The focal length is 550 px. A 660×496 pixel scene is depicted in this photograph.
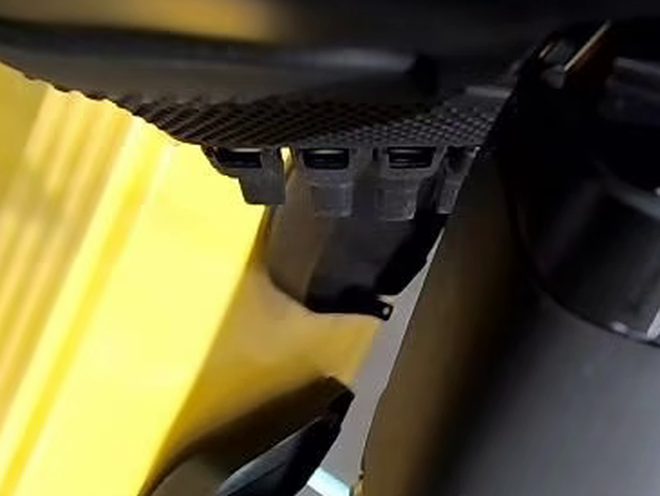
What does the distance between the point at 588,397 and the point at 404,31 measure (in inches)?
1.81

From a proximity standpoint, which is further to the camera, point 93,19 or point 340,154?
point 340,154

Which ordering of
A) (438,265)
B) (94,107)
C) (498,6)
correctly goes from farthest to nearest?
(94,107), (438,265), (498,6)

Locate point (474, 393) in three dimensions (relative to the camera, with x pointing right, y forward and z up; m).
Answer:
(0.018, 0.066, -0.018)

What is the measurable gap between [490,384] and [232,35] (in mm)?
50

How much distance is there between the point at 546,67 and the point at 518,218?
0.02 meters

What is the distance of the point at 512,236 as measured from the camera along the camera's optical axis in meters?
0.06

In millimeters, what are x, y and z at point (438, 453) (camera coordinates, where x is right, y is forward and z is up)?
(15, 72, -28)

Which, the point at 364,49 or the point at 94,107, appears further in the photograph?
the point at 94,107

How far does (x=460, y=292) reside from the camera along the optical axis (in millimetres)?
68

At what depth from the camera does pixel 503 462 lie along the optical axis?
0.220 feet

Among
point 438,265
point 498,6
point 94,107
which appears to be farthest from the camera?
point 94,107

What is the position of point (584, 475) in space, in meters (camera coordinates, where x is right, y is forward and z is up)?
(0.031, 0.065, -0.028)

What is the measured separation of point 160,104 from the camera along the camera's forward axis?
0.08 meters

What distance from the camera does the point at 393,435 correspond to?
0.08 m

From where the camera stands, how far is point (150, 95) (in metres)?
0.08

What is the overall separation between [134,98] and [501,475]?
7.2cm

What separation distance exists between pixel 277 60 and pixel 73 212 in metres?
0.21

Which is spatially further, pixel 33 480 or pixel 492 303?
pixel 33 480

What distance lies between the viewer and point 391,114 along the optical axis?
0.238 ft

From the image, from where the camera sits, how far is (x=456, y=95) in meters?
0.07

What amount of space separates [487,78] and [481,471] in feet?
0.16

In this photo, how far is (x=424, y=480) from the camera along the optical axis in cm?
7.5
